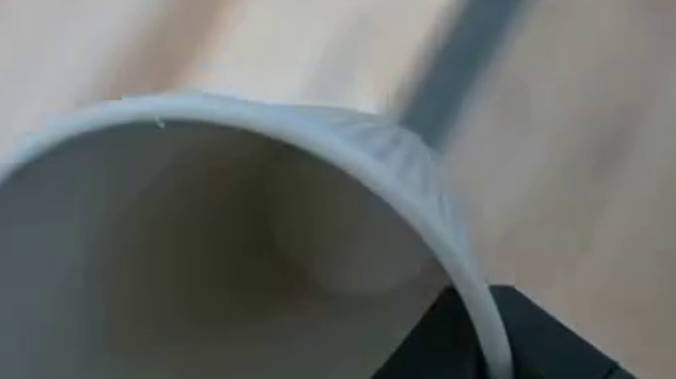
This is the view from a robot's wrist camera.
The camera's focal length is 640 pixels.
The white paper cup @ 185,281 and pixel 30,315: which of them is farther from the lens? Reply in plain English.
The white paper cup @ 185,281 is further away.

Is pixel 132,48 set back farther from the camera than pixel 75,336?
Yes.

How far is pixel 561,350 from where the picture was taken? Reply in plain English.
Roughly 7.6 cm from the viewpoint.

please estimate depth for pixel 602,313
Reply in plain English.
About 24.5 cm from the camera.

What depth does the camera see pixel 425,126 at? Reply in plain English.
Somewhere near 26.6 cm.

